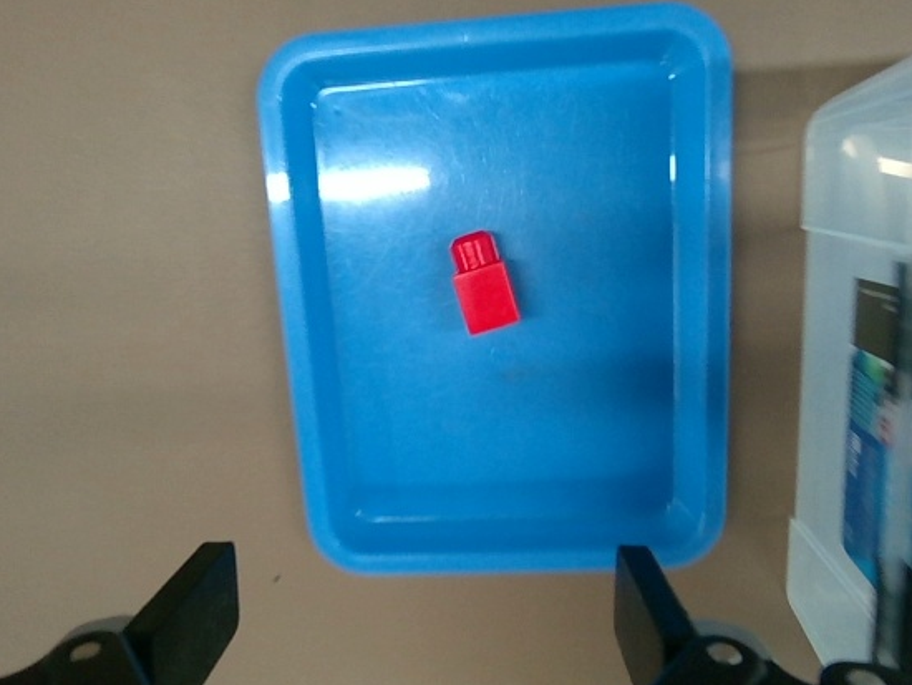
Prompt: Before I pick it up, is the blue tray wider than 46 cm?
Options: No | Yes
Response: No

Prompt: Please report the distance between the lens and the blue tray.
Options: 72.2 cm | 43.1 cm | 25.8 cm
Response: 43.1 cm

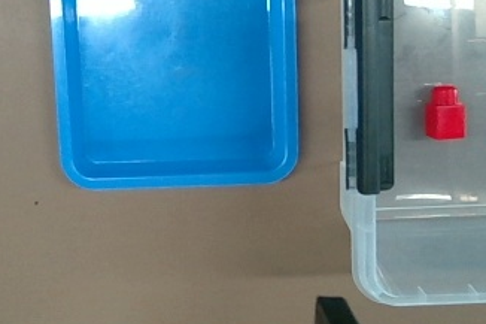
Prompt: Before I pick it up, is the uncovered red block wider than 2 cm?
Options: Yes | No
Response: Yes

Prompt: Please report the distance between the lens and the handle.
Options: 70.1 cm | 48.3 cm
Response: 48.3 cm

